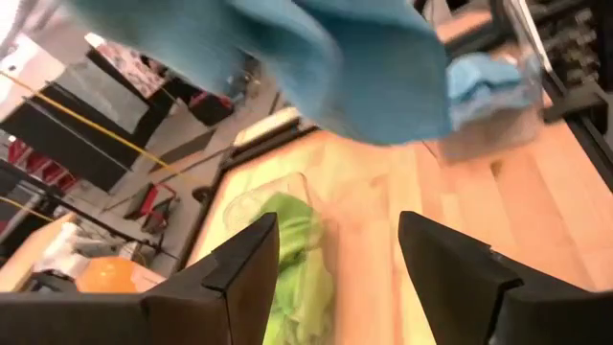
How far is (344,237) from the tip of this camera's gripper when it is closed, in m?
0.383

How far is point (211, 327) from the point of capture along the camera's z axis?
0.182 ft

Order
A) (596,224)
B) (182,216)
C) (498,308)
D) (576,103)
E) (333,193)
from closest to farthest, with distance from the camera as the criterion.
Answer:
(498,308) < (596,224) < (576,103) < (333,193) < (182,216)

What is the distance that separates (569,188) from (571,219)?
40 millimetres

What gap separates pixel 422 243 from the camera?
0.285 feet

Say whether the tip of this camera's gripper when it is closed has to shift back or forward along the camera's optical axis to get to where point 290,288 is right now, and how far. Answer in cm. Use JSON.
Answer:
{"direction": "forward", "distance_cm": 28.4}

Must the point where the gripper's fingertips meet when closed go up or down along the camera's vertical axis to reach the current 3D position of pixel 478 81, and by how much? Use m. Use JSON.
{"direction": "up", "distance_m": 0.141}

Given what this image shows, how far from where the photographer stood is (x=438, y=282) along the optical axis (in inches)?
3.13

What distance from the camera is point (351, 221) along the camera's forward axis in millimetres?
494

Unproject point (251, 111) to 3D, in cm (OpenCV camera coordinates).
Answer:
(-72.1, -79.5, 387.3)

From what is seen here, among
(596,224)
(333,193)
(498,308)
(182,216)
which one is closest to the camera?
(498,308)

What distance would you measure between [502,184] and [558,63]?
22.5 cm

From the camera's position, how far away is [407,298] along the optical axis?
0.364 meters

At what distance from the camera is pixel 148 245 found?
271.0 cm

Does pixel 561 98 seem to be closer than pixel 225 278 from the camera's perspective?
No

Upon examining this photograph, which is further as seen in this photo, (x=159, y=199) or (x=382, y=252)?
(x=159, y=199)

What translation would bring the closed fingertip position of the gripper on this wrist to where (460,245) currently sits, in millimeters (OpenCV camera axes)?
(27, -2, -34)

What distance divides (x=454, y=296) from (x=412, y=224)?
2.5 centimetres

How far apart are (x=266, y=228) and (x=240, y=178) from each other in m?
0.757

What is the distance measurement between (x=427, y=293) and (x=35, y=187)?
3.121 m

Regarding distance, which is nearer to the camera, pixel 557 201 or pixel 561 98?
pixel 557 201

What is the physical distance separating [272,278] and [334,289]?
1.187ft

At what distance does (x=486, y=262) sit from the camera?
6.8cm

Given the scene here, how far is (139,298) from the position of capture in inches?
1.46

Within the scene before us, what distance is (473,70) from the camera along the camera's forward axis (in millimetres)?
409

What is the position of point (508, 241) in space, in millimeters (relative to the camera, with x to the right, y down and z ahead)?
(217, 73, 337)

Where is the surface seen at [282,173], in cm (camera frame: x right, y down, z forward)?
(-6.2, -0.4, 71.4)
